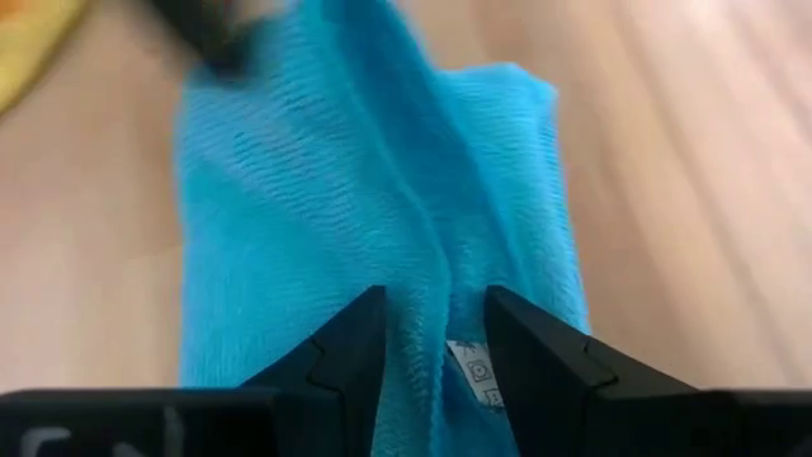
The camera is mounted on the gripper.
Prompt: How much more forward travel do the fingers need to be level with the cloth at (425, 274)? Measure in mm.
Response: 7 mm.

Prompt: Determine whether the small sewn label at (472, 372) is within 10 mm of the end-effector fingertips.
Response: No.

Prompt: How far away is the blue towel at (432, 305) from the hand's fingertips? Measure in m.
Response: 0.005 m.

